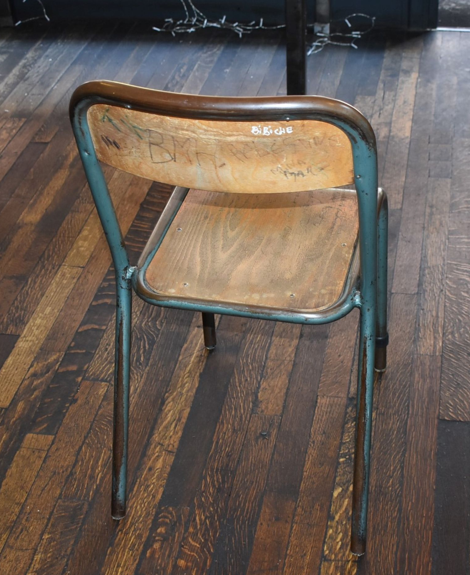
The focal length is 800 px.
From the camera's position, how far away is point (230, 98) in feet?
3.02

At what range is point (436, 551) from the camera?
4.50 ft

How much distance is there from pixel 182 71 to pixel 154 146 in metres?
2.00

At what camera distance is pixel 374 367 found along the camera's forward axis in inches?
67.6

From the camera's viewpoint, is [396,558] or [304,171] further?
[396,558]

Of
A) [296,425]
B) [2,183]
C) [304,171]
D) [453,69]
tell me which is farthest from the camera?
[453,69]

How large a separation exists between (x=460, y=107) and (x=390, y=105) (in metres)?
0.22

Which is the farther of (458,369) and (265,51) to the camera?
(265,51)

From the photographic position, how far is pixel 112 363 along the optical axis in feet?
5.81

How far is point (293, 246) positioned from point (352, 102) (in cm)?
153

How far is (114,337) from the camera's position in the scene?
186 centimetres

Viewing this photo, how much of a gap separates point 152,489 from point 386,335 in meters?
0.55

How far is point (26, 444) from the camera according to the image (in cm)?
160

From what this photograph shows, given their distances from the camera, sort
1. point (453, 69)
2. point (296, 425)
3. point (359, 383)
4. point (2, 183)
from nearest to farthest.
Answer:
point (359, 383) → point (296, 425) → point (2, 183) → point (453, 69)

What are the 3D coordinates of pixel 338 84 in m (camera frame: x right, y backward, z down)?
(0.36, -2.80, -0.71)

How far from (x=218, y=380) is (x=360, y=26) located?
1930 mm

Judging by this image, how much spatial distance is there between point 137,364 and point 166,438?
9.0 inches

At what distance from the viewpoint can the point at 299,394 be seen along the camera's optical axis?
66.0 inches

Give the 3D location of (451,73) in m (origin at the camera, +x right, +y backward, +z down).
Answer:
(0.76, -2.81, -0.75)

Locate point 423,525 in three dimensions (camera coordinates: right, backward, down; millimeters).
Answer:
(331, -1410, 417)

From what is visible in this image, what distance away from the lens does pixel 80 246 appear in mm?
2124

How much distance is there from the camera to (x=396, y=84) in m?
2.78
